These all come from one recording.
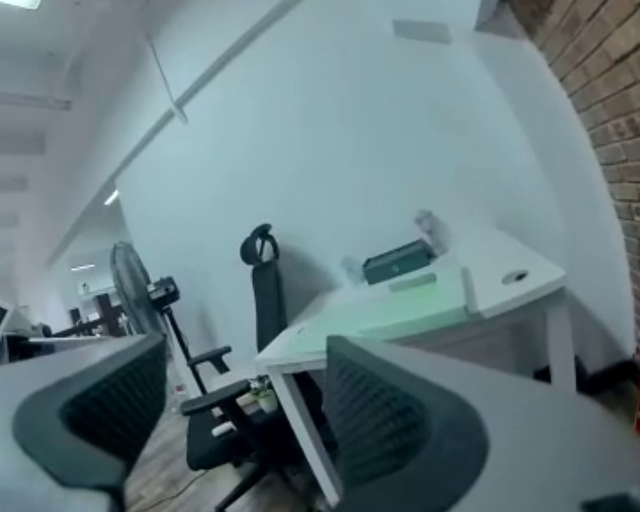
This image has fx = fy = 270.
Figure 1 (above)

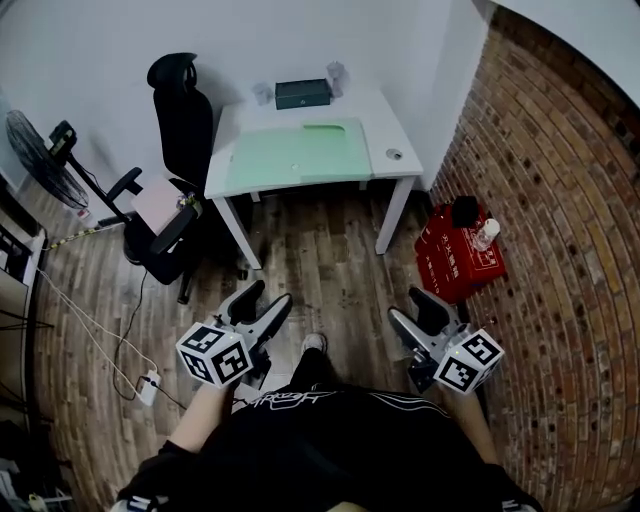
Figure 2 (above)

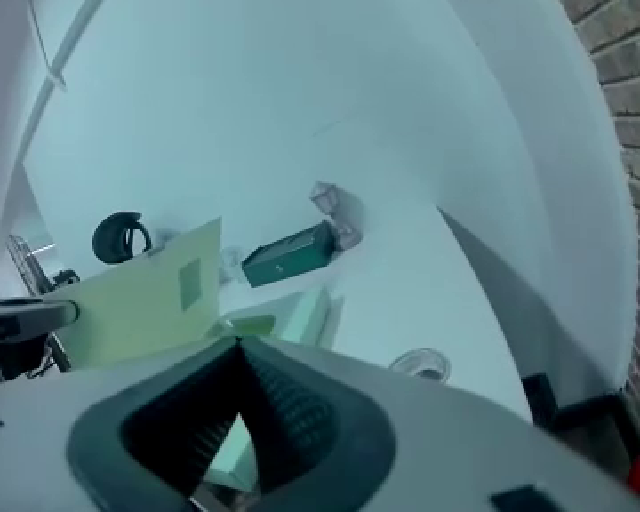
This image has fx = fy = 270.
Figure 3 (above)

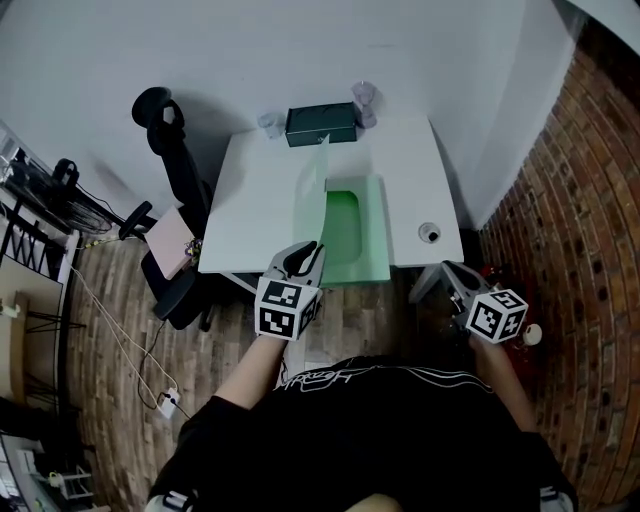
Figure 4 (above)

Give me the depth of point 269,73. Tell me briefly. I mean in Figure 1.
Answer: It's about 1.14 m away.
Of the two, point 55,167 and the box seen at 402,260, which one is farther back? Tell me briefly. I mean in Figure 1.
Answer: It would be point 55,167.
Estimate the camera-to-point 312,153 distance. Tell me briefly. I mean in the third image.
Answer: It's 0.69 m away.
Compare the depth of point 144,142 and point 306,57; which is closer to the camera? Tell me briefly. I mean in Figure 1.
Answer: Point 306,57 is the nearer one.
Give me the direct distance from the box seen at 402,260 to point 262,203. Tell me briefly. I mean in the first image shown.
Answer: About 0.73 m apart.
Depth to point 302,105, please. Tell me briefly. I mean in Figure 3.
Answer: Depth: 0.64 m.
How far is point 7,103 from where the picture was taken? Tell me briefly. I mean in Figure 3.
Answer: Somewhere near 0.88 m.
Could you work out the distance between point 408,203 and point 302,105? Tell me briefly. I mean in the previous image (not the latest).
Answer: Approximately 0.37 m.
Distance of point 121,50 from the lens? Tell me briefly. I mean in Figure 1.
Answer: Looks like 1.38 m.
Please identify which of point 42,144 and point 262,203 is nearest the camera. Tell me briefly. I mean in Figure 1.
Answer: Point 262,203 is nearer.
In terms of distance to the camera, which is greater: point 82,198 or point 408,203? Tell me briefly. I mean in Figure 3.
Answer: It would be point 82,198.
